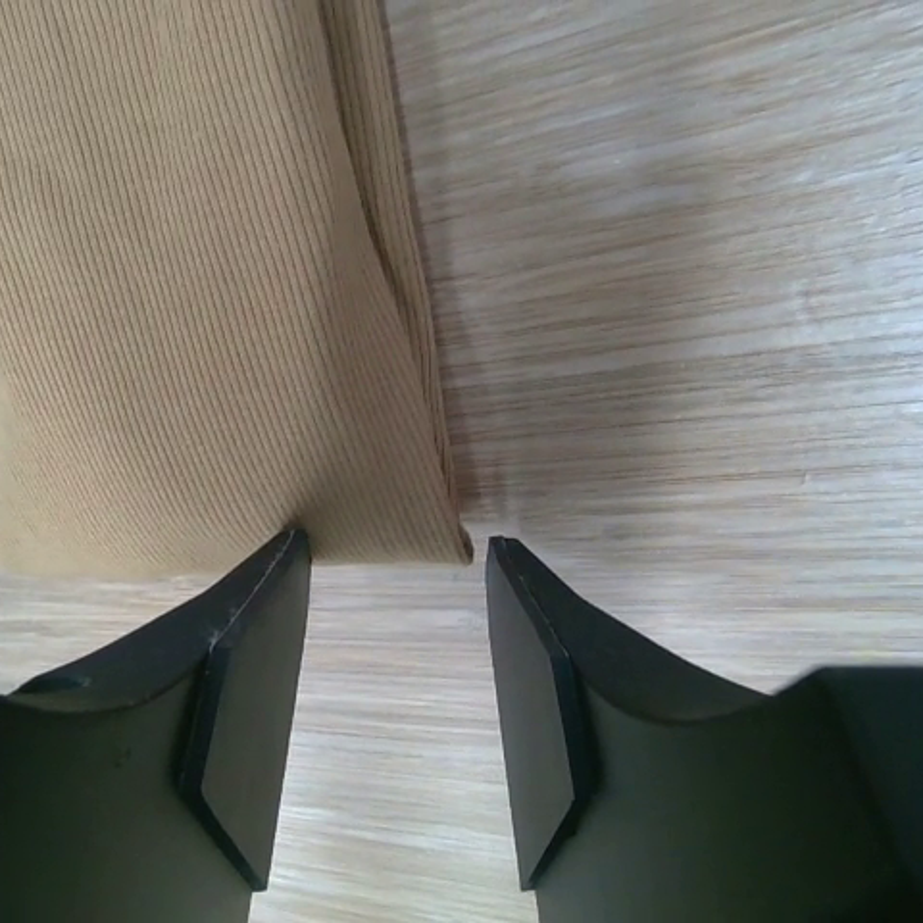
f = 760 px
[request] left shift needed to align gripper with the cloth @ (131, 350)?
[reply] yes
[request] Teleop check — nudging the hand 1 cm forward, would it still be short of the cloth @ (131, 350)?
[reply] yes
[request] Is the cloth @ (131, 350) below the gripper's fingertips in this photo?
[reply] no
